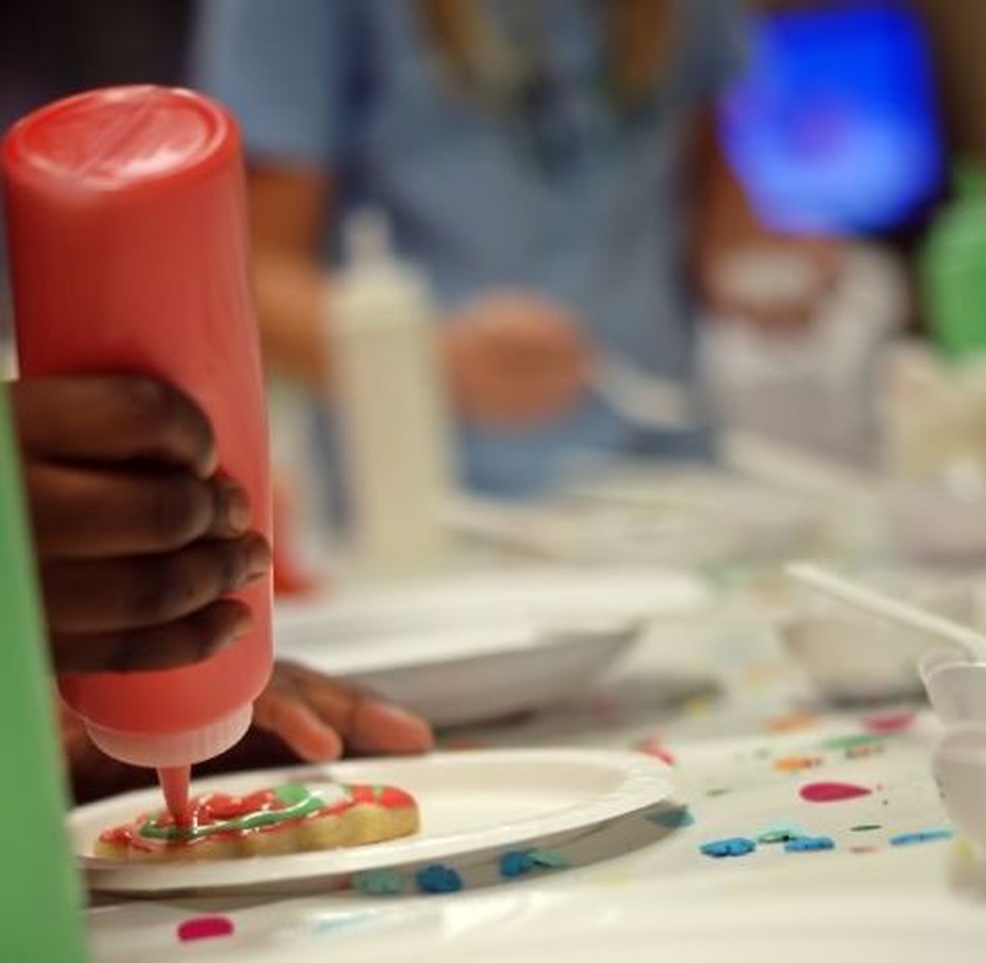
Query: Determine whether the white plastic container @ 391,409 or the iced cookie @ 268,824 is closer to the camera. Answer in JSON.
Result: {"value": "iced cookie"}
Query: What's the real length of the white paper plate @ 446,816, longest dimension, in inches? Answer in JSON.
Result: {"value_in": 6.5}
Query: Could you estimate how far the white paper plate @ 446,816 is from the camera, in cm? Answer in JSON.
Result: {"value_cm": 83.2}
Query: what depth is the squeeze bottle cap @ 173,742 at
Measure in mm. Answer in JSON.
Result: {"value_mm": 725}
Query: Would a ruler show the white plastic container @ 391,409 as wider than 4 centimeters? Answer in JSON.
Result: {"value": true}
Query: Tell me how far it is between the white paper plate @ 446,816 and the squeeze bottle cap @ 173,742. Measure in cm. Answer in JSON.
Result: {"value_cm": 12.9}
